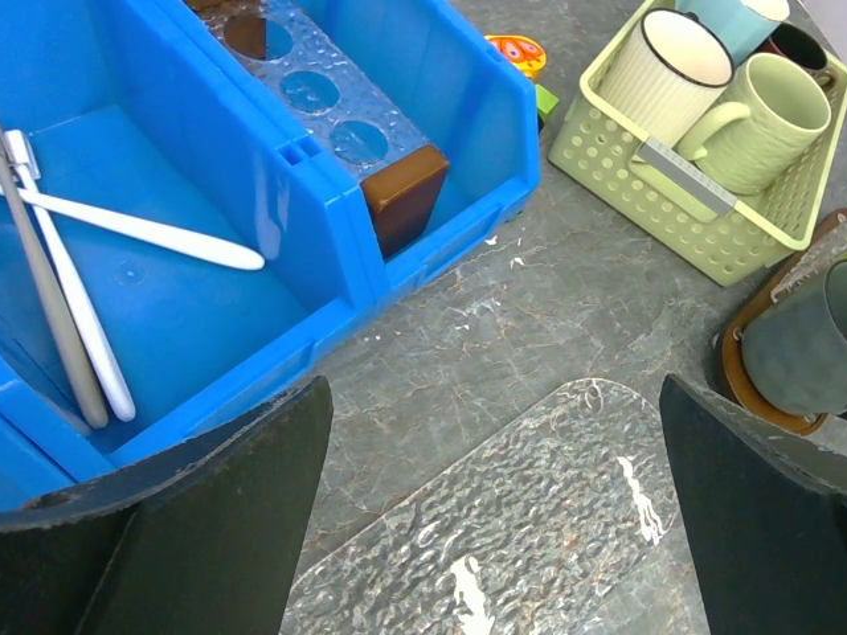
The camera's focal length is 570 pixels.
**Question:** From where this photo was taken, how far away is the blue bin near (168, 139)? Answer in a sentence.
**Answer:** The blue bin near (168, 139) sits about 344 mm away.

**Question:** How far does the camera sit from the green basket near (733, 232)? Answer in a sentence.
**Answer:** It's about 434 mm away.

**Question:** In which direction and by how much should the end effector translate sideways to align with the green basket? Answer in a sentence.
**Answer:** My estimate is 179 mm right.

**Question:** Is the target, the blue bin near (168, 139), left or right of where the fingers are? Tell me briefly.
**Answer:** From what I can see, left.

